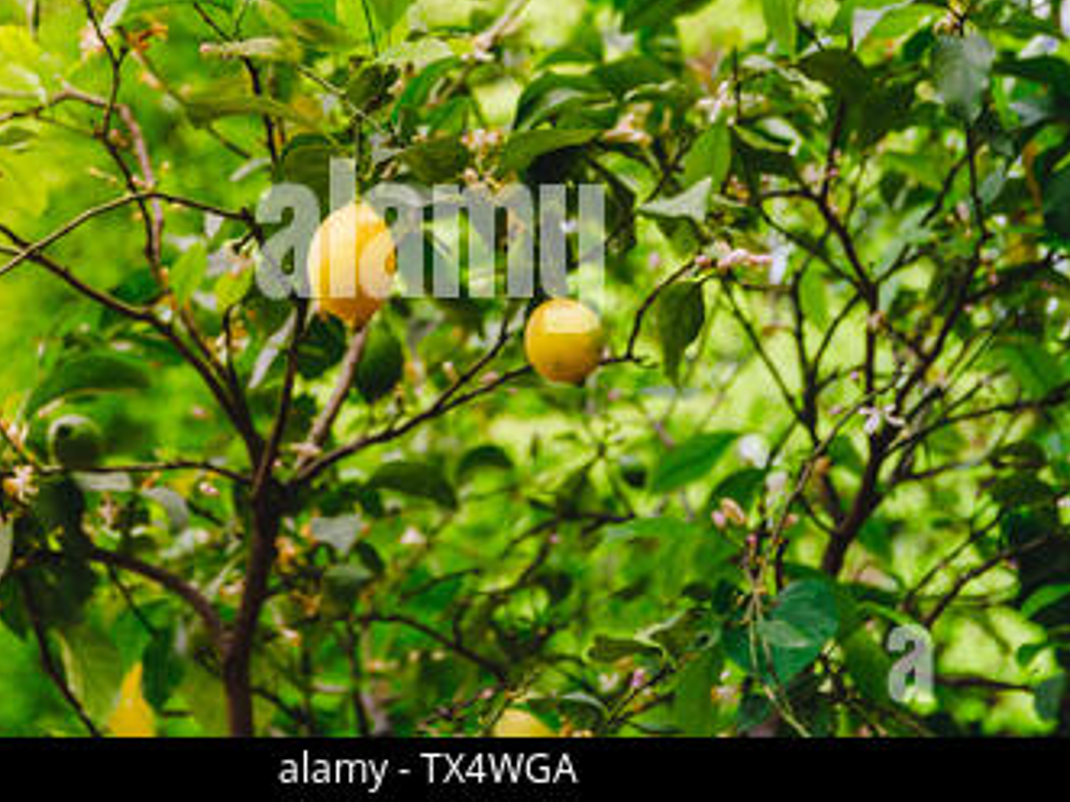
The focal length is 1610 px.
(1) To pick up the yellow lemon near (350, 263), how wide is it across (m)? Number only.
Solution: 0.06
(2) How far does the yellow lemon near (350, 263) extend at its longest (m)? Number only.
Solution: 0.08
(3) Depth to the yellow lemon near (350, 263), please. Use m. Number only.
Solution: 1.09
